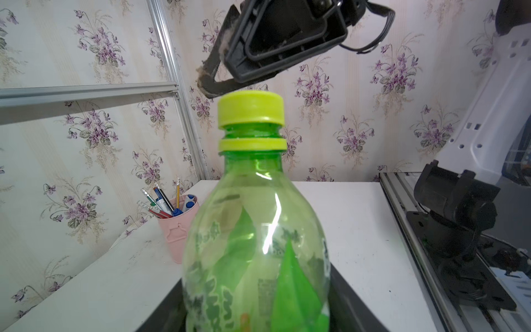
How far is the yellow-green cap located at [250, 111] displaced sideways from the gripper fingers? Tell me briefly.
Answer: Just about 0.2 inches left.
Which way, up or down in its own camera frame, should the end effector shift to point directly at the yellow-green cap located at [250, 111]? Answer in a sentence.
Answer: Go up.
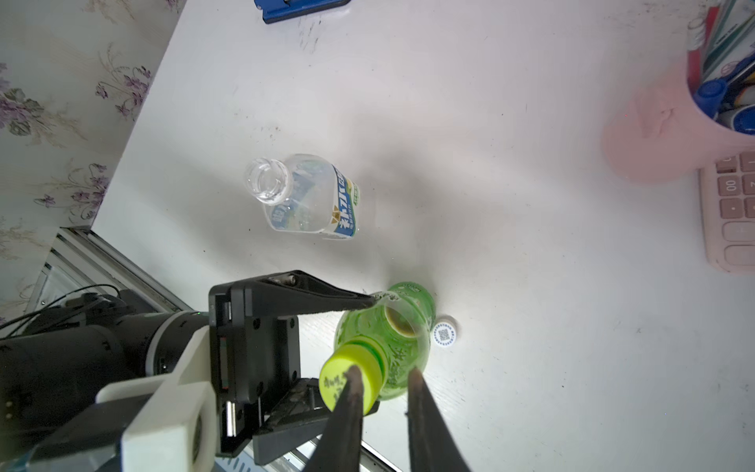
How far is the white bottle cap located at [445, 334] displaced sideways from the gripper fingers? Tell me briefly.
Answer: Just about 3.1 inches right.
